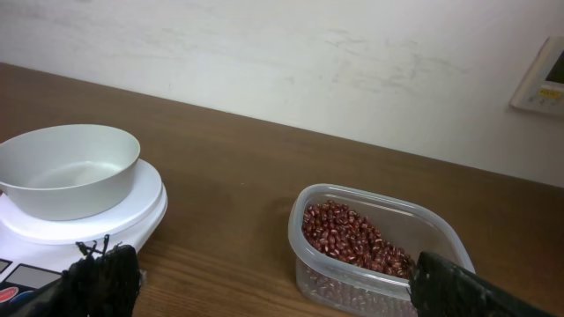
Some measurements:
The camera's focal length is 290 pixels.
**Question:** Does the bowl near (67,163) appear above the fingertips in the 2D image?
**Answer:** Yes.

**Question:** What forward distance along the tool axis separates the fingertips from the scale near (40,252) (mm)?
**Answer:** Approximately 115 millimetres.

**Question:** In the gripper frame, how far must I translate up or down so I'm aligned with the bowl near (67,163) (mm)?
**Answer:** The up/down move of the end effector in its own frame that lines it up with the bowl near (67,163) is 65 millimetres down.

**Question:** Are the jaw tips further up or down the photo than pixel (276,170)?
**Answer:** In the photo, the jaw tips appear further down.

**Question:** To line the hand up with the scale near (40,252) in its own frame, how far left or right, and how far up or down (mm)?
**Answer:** It's 207 millimetres to the left and 105 millimetres down.

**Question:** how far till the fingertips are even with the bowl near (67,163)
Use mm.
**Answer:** Approx. 211 millimetres.

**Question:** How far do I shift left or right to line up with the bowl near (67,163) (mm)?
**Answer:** Something like 238 millimetres to the left.

